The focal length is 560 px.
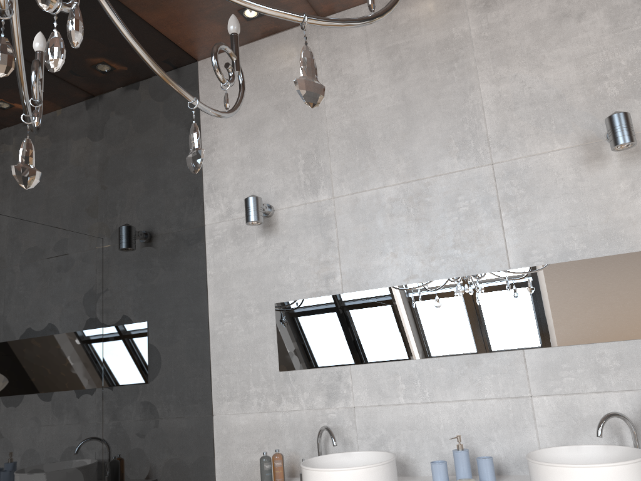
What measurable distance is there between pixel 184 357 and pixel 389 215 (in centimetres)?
136

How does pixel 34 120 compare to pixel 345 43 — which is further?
pixel 345 43

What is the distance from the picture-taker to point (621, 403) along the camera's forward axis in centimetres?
239

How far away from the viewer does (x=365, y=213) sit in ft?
9.91

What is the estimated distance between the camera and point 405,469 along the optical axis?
271 centimetres

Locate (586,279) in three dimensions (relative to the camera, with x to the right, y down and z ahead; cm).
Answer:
(121, 17, 252)

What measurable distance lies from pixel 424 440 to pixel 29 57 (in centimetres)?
252

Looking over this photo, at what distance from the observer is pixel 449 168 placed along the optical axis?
287cm

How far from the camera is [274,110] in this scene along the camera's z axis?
133 inches

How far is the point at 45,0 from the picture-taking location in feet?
2.56

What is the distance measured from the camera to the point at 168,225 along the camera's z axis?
3.10 meters

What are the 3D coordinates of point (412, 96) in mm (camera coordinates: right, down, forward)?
(500, -787, 3028)

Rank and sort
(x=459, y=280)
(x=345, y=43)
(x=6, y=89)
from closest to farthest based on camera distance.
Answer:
1. (x=6, y=89)
2. (x=459, y=280)
3. (x=345, y=43)

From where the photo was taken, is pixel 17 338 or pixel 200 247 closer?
pixel 17 338

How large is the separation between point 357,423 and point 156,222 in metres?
1.51

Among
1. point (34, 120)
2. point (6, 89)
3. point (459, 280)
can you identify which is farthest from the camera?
point (459, 280)

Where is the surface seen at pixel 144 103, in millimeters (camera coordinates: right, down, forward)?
(-980, -767, 3098)

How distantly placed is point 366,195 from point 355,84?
0.66 metres

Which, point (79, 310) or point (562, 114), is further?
point (562, 114)

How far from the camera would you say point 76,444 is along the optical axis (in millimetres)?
2297

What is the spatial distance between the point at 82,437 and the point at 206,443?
89 centimetres

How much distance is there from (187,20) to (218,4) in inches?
9.4

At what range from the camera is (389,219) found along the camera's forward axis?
296 cm
